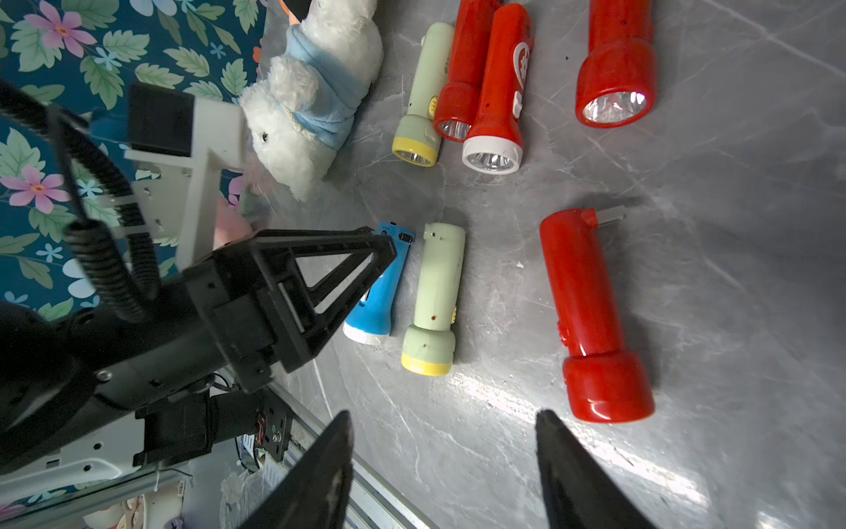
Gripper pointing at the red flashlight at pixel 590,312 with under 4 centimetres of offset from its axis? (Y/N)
N
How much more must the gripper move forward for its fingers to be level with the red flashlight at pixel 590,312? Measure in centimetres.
approximately 8.5 centimetres
